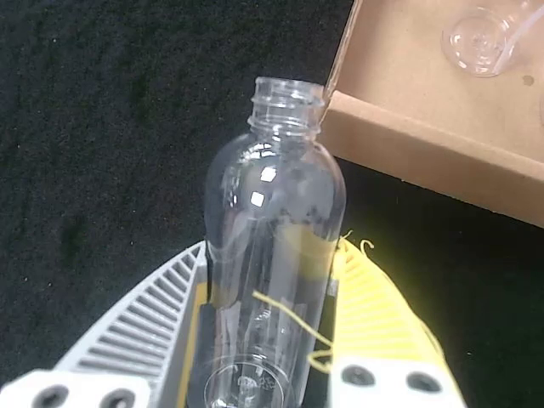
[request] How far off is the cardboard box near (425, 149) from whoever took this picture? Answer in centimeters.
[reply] It's 15.5 cm away.
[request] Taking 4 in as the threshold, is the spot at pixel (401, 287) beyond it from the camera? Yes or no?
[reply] yes
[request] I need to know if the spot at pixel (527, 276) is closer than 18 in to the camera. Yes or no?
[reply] yes
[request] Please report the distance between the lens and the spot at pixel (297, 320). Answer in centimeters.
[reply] Approximately 11.6 cm.
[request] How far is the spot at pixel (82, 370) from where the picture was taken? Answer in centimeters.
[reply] Close to 7.8 cm.
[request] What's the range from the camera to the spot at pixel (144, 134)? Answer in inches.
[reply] Estimated at 7.6 in.
